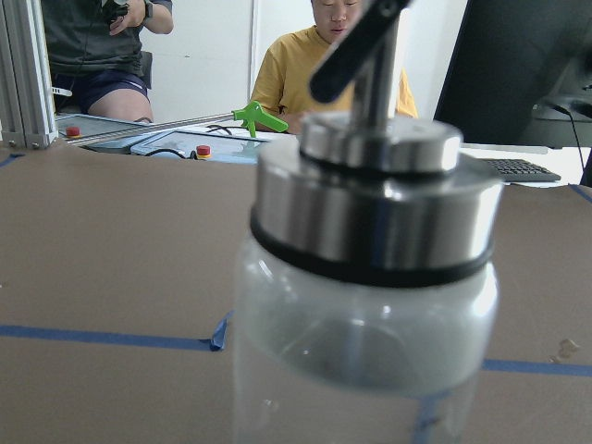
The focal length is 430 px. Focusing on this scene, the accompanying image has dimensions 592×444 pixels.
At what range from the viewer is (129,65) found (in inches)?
61.44

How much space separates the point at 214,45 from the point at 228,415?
2409 mm

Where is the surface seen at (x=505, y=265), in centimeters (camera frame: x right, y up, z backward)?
(20.1, -4.3, -41.2)

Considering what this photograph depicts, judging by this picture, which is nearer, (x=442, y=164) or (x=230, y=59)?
(x=442, y=164)

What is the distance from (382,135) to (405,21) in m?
0.022

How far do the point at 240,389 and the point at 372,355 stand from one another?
39 millimetres

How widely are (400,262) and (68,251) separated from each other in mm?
367

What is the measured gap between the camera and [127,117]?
4.456 ft

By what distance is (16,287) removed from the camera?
316mm

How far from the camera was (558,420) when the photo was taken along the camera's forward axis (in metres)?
0.241

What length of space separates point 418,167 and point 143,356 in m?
0.238

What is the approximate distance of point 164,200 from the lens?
49.1cm

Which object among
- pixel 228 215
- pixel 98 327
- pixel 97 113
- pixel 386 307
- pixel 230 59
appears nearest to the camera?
pixel 386 307

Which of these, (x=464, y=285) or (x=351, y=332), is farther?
(x=464, y=285)

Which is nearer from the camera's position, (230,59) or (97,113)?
(97,113)

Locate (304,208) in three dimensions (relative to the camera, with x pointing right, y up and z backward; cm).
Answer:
(0.1, 0.2, -7.4)

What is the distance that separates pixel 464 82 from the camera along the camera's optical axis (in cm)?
69.5

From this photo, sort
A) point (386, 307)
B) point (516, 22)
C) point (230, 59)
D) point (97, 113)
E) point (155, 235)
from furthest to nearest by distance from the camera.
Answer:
1. point (230, 59)
2. point (97, 113)
3. point (516, 22)
4. point (155, 235)
5. point (386, 307)

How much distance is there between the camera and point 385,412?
84 mm

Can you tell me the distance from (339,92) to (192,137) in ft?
3.357

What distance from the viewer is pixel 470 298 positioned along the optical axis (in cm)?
9.9

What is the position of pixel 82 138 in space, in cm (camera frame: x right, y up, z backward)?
(-45.7, 17.6, -91.1)

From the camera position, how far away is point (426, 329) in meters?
0.082
